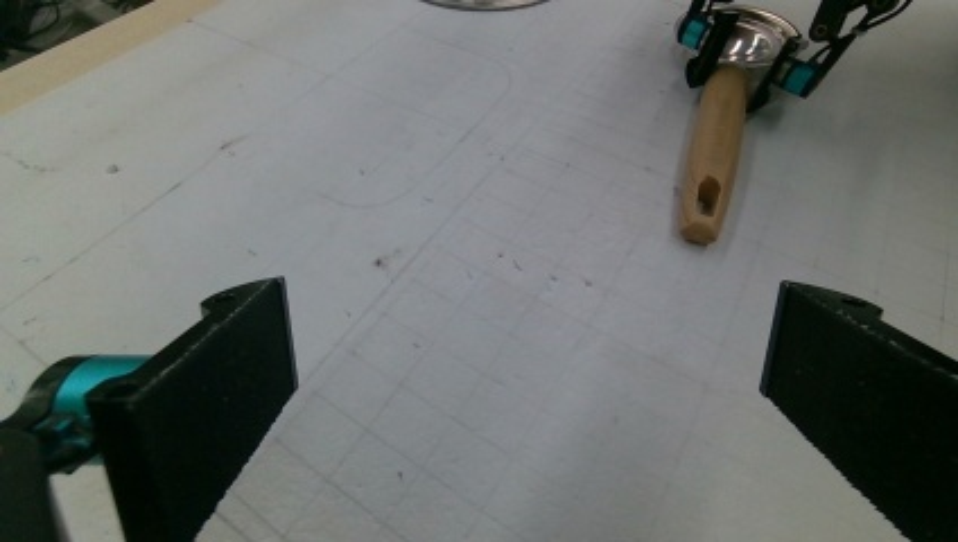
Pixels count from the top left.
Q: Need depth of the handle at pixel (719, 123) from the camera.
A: About 0.243 meters from the camera.
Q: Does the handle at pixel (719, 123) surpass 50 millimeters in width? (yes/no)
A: No
